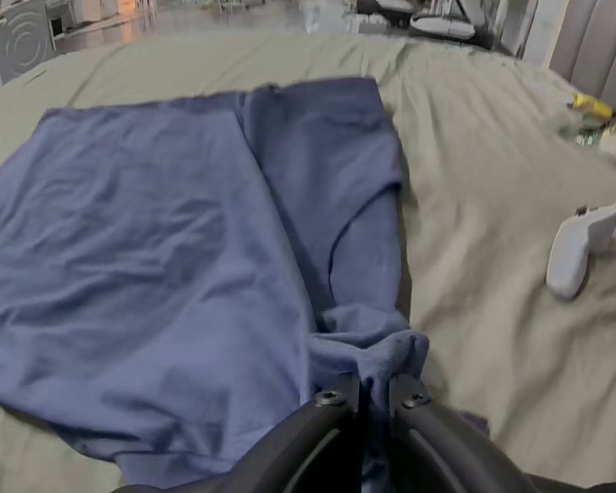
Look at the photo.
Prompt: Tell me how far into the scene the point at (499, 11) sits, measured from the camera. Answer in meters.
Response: About 2.741 m

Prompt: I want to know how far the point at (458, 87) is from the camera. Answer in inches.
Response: About 20.8 in

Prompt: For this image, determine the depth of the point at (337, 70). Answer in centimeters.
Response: About 55.5 cm

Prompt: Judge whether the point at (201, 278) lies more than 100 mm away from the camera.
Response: Yes

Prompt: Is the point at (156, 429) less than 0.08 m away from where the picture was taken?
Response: No

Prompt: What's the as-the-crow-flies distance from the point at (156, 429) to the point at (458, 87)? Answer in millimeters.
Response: About 659 mm

